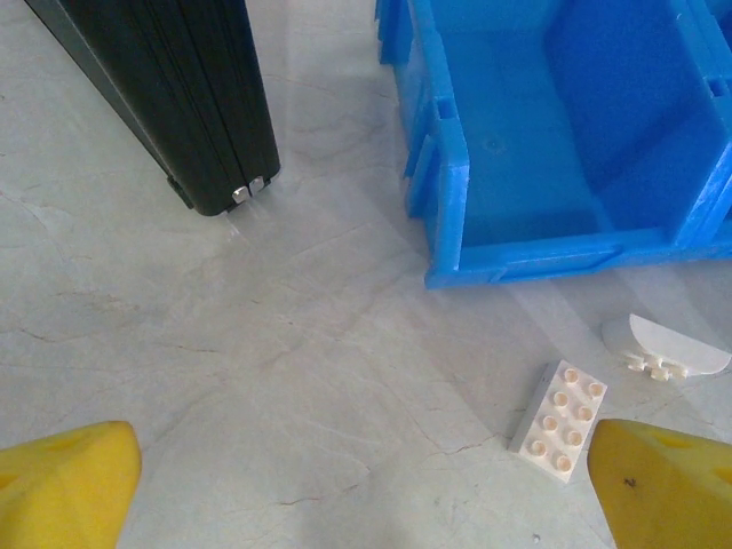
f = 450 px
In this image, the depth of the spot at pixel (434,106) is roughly 216 mm.
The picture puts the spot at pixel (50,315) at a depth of 286 mm.
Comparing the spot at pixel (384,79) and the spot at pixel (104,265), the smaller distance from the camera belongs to the spot at pixel (104,265).
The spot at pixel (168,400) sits 274 mm from the camera.
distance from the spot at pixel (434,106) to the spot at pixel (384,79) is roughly 159 mm
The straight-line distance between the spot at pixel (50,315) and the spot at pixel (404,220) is 242 mm.
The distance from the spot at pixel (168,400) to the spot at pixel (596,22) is 378 mm.
